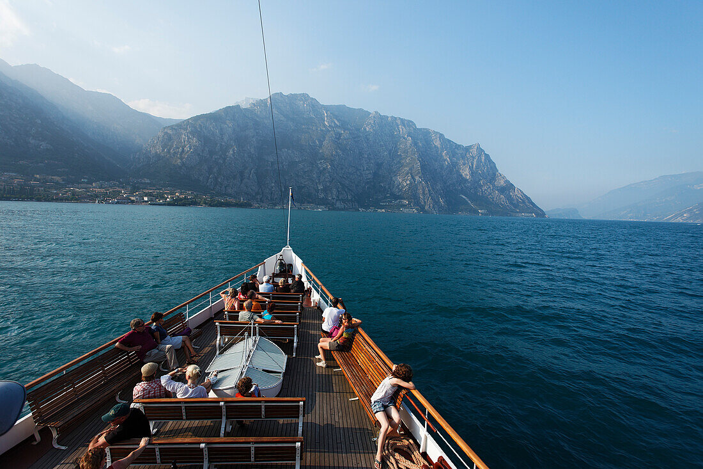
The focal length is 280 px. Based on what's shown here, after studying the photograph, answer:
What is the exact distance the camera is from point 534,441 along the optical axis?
8.04m

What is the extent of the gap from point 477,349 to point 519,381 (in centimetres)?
234

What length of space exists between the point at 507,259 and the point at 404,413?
37995mm

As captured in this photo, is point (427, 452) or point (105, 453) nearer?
point (105, 453)

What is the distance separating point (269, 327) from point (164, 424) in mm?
2896

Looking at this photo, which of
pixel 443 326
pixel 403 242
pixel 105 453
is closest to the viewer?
pixel 105 453

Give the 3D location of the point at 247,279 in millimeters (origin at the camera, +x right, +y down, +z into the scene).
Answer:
(-5047, 2161, 13680)

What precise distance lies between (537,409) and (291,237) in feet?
153

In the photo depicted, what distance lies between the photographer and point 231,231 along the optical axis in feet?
186

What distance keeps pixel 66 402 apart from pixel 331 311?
5.45 m

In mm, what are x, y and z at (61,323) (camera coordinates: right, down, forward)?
(-15071, 4609, 14695)

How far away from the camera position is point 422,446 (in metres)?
4.62

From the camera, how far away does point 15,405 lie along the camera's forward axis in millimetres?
3221

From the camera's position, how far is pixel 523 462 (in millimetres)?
7332

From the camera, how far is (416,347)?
507 inches

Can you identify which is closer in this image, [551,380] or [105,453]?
[105,453]

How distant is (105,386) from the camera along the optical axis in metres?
5.65

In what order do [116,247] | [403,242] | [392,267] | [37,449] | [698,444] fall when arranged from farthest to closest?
1. [403,242]
2. [116,247]
3. [392,267]
4. [698,444]
5. [37,449]

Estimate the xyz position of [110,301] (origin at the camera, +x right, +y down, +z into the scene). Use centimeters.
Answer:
(-1525, 420, 1791)

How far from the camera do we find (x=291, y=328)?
25.7ft

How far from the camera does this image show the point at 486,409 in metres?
9.16

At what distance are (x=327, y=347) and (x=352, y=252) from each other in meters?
30.7

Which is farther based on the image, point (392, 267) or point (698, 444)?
point (392, 267)
